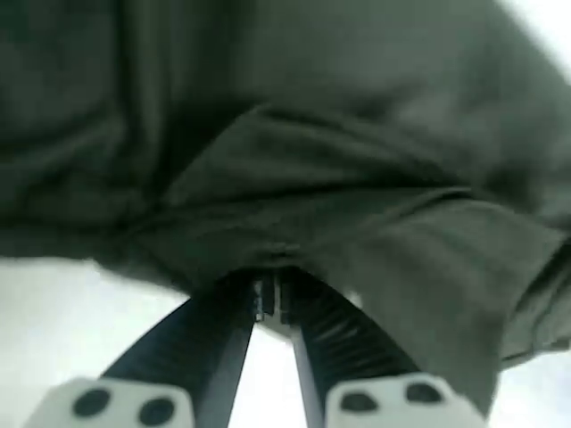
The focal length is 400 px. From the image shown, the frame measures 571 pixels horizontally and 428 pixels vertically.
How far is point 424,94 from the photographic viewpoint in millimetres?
123

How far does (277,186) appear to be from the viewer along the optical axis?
0.13 meters

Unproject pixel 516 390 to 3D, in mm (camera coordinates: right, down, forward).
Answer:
(91, 73, 167)

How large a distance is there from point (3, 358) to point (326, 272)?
12.7cm

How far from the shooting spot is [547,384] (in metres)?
0.17

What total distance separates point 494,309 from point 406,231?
0.04 m

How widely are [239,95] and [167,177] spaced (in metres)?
0.04

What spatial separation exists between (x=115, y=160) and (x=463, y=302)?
12.7 centimetres

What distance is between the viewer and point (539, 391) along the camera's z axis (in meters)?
0.17

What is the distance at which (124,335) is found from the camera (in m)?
0.15

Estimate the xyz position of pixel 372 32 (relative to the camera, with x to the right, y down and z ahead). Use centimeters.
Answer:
(2.2, -5.2, 11.6)

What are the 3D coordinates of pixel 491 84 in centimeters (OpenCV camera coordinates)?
(6.0, -4.0, 12.3)

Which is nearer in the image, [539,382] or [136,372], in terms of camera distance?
[136,372]

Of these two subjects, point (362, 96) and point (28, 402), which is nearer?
point (362, 96)

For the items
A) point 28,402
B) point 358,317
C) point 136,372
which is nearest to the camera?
point 136,372

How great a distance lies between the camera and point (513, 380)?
0.17 metres

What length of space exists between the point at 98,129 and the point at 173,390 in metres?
0.09

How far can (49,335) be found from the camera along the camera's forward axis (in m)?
0.15

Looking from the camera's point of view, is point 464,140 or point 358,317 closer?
point 358,317

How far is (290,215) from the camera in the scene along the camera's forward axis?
13.2 cm

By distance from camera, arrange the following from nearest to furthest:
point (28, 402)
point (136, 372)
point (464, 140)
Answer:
point (136, 372), point (464, 140), point (28, 402)

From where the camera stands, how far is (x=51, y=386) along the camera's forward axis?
0.511ft
